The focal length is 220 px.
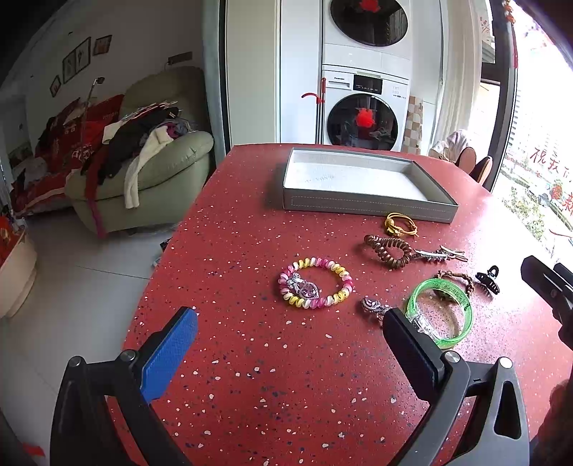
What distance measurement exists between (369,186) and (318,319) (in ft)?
0.940

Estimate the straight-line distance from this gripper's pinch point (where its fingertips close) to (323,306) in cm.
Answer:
7.5

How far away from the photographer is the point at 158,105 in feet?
3.022

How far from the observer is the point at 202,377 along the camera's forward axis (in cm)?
14.3

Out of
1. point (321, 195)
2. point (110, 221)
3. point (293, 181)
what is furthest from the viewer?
point (110, 221)

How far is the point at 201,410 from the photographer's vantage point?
0.397 feet

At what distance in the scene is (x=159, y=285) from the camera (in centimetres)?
21.1

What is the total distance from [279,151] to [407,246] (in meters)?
0.434

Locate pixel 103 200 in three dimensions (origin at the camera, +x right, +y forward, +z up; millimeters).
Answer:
(-998, 860, 238)

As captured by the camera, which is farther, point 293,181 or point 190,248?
point 293,181

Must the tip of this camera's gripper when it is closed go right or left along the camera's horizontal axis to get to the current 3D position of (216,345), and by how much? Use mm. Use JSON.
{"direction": "left", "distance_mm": 61}

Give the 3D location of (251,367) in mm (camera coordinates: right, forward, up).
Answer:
(-29, 152, -96)

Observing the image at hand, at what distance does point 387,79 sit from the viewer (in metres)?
1.005

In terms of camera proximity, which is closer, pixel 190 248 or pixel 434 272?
pixel 434 272

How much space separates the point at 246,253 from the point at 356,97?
136.5cm

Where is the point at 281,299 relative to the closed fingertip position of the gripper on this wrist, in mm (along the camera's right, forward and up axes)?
(-7, 73, -16)

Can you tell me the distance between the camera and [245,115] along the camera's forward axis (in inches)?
40.01

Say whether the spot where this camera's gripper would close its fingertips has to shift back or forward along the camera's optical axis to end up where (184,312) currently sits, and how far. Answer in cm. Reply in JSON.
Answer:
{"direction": "back", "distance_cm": 3.3}

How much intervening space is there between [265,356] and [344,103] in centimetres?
144.9

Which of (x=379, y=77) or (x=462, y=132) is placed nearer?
(x=462, y=132)

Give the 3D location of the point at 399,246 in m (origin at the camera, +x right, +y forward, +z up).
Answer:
(0.130, 0.237, -0.001)

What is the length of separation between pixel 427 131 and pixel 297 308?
1.792m

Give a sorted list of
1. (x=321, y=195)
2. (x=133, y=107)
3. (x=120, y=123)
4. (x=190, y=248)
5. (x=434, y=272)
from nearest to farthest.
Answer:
1. (x=434, y=272)
2. (x=190, y=248)
3. (x=321, y=195)
4. (x=120, y=123)
5. (x=133, y=107)

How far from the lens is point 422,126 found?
1228 millimetres

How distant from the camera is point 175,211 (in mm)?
993

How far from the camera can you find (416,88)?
1.099 metres

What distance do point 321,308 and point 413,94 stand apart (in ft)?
5.617
